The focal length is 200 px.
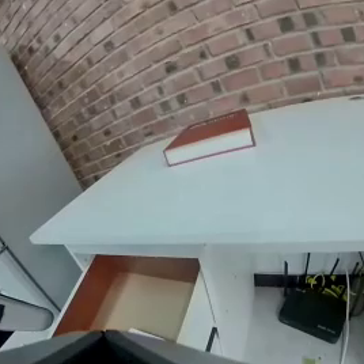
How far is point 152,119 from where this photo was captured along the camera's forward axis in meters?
0.81

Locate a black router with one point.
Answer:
(313, 310)

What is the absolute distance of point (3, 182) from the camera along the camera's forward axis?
59.1cm

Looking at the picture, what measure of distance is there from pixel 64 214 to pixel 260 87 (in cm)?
68.8

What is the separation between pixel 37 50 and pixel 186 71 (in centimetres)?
69.1

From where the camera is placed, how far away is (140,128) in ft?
2.75

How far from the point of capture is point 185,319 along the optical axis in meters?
0.27

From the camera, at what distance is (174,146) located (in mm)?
446

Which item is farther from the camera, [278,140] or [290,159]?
[278,140]

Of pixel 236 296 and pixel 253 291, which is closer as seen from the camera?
pixel 236 296

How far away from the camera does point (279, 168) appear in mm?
290

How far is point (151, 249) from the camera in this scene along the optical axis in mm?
321

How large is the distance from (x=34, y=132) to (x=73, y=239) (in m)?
0.77

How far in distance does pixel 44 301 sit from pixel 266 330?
0.94 metres

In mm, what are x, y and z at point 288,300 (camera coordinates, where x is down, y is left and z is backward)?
(459, -483, -795)

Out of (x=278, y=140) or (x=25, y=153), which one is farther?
(x=25, y=153)

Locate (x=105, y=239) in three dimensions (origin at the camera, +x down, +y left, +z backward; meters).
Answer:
(0.075, 0.099, -0.251)

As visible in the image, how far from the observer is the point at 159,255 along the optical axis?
1.053ft
